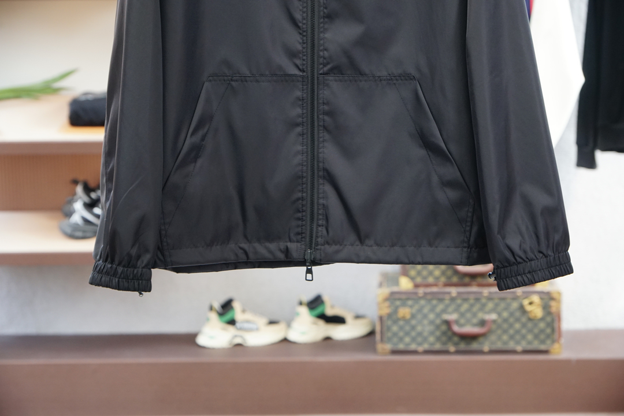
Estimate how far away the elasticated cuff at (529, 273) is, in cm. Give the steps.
Edge pixels: (496, 280), (570, 262)
True size ≈ 11.8 cm
Size in pixels = √((570 - 496)² + (280 - 262)²) = 76 px
Focal length ≈ 1350 px
Depth = focal length × true size / size in pixels = 1350 × 11.8 / 76 = 209.6 cm
